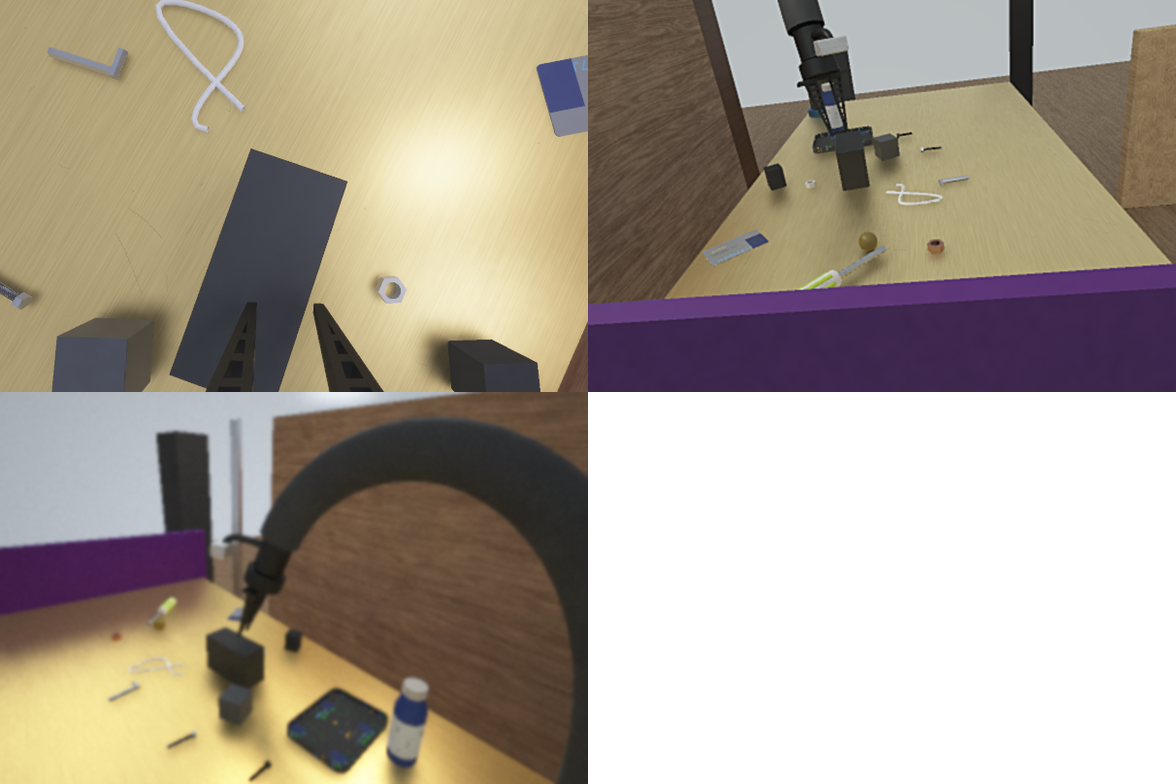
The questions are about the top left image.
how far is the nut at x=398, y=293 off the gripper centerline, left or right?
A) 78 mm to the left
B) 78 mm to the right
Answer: B)
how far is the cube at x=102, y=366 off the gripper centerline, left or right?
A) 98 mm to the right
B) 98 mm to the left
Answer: B)
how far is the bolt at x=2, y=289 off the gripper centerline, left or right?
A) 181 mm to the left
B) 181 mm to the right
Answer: A)
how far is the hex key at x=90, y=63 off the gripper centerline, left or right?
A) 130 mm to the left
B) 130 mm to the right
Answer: A)
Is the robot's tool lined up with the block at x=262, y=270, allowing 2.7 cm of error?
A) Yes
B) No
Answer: A)
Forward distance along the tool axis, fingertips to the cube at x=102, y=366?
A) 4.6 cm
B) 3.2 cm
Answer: B)
